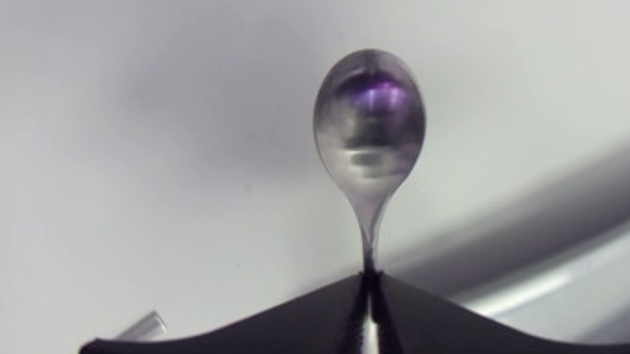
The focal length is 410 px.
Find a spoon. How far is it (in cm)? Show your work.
Pixel: (368, 117)
Edge pixels: (323, 162), (415, 162)
Size in the image = 415 - 323 = 92 px
Real size ~ 2.2 cm
Depth = focal length * real size / size in the image = 410 * 2.2 / 92 = 9.8 cm
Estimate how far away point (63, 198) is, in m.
0.176
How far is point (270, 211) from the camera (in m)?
0.183
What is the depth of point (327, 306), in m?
0.073
